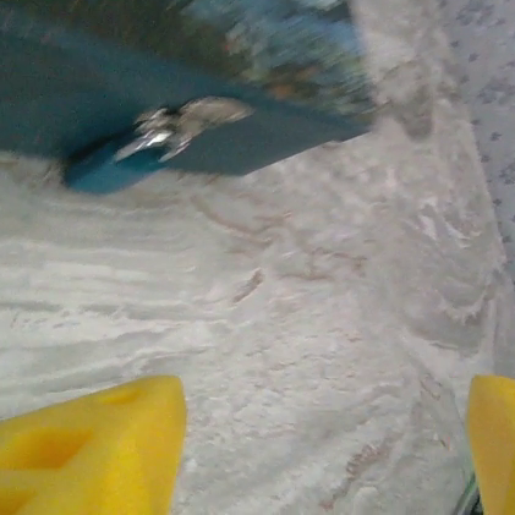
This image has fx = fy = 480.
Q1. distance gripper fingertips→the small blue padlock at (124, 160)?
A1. 106 mm.

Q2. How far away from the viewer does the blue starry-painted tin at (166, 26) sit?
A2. 119 mm.

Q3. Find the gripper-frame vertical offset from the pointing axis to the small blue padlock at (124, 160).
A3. Up by 23 mm.

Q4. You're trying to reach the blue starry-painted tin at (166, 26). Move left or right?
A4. Left.

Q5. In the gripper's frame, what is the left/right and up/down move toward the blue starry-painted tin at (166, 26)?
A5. Left by 40 mm, up by 64 mm.

